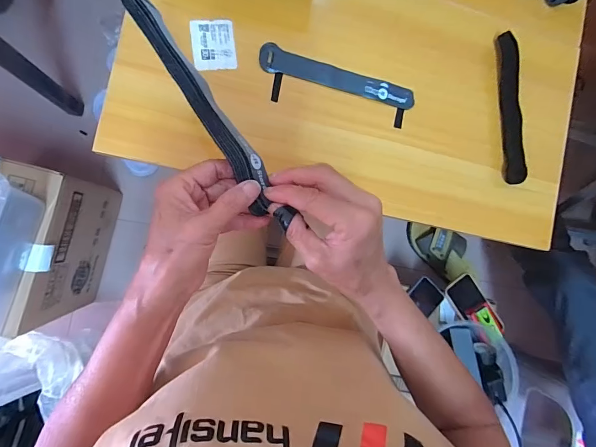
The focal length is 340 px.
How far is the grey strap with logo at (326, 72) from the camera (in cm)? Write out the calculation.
Endpoints: (259, 54), (413, 106)
Actual size ≈ 20.3 cm
Apparent size = √((413 − 259)² + (106 − 54)²) = 163 px
Distance = focal length × actual size ÷ apparent size = 340 × 20.3 ÷ 163 = 42.3 cm
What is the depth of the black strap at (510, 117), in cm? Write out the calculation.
Endpoints: (506, 31), (515, 185)
Actual size ≈ 20.9 cm
Apparent size = √((515 − 506)² + (185 − 31)²) = 154 px
Distance = focal length × actual size ÷ apparent size = 340 × 20.9 ÷ 154 = 46.1 cm
